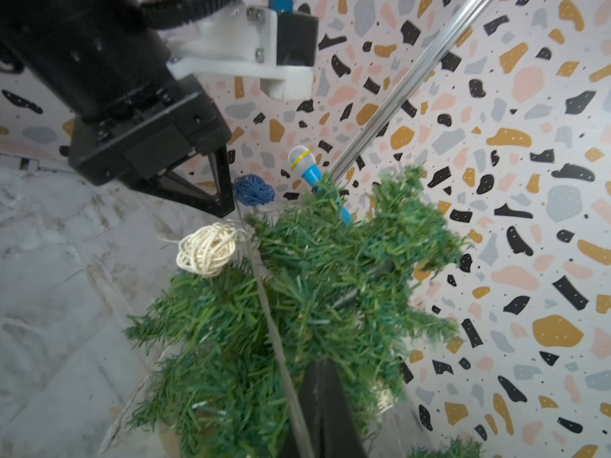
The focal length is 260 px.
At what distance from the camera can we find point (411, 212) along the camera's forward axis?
160mm

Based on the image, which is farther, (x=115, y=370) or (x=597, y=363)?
(x=597, y=363)

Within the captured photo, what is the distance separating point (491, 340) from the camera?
505 millimetres

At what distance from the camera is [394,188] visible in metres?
0.171

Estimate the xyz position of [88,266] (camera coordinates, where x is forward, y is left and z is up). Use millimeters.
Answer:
(382, 304, -49)

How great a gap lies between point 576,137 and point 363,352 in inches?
22.18

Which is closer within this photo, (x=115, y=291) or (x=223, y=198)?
(x=223, y=198)

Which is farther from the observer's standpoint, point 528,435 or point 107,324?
point 528,435

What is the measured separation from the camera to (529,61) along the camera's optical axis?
476 mm

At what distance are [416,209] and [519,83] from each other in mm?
549

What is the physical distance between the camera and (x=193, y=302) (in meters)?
0.189

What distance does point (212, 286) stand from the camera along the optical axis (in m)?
0.185

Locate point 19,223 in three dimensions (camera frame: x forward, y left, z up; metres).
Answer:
(0.367, 0.380, 0.007)

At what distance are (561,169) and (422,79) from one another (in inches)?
14.08

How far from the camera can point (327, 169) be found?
2.624ft

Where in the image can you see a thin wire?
[275, 336]

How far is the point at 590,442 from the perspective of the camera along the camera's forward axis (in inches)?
15.60

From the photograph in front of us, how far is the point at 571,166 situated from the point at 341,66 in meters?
0.477

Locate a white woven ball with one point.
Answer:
(206, 248)
